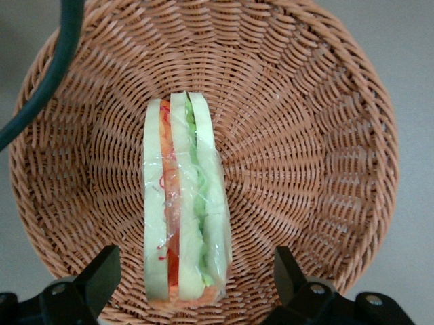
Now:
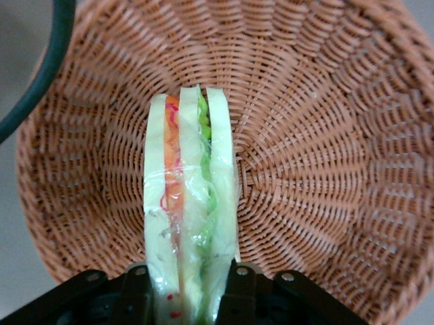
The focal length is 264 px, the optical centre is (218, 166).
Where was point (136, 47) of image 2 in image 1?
[120, 54]
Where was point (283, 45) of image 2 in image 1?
[250, 53]
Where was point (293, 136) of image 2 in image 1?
[259, 132]
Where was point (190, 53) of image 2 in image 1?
[169, 59]
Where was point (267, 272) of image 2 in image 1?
[240, 255]
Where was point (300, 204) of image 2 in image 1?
[266, 192]
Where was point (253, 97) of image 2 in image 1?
[224, 98]
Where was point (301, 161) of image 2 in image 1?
[266, 154]
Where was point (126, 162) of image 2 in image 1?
[111, 156]
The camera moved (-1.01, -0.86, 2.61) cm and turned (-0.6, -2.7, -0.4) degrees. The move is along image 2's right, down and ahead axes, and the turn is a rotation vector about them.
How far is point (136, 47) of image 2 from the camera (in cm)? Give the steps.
Same point in image 1: (120, 54)
Lens distortion: small
With the camera's turn undone = (120, 54) rotated by (0.6, 2.7, 0.4) degrees = (134, 52)
Shift in y = 52 - 47 = 5 px, too small to triangulate
Depth by eye ≈ 18.9 cm
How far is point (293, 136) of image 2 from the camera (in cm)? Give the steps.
Same point in image 1: (259, 132)
Lens distortion: small
With the camera's turn undone = (259, 132) rotated by (0.6, 2.7, 0.4) degrees = (272, 129)
Shift in x = 272 - 293 = -21 px
Pixels from centre = 272 - 218 = 54 px
Depth = (focal length * move right - pixels from centre * move ahead) / shift = (264 * (-1.01) - 54 * 2.61) / (-21) = (-266.64 - 140.94) / (-21) = -407.58 / (-21) = 19.4 cm
